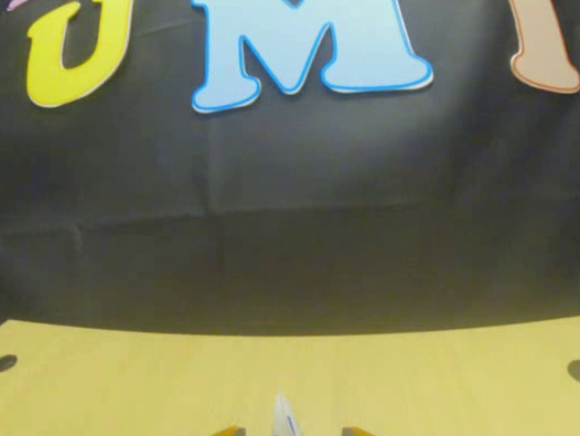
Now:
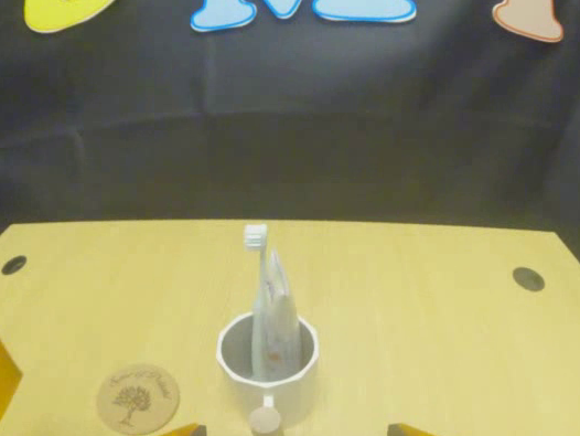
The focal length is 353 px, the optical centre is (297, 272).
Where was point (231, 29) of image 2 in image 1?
[234, 109]
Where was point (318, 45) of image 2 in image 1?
[329, 124]
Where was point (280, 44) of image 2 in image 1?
[288, 125]
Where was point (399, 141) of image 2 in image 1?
[428, 232]
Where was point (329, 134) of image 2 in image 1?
[348, 229]
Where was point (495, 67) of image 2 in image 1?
[520, 131]
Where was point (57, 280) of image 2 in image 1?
[49, 386]
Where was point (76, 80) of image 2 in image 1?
[76, 166]
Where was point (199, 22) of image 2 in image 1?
[200, 102]
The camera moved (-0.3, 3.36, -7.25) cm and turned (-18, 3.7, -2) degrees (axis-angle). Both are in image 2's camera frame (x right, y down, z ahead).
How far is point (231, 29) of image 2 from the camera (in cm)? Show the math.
In image 1: (234, 109)
Lens distortion: too large to triangulate
Depth ≈ 42.7 cm
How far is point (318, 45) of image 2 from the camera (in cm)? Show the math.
In image 1: (329, 124)
Lens distortion: too large to triangulate
Depth ≈ 43.5 cm
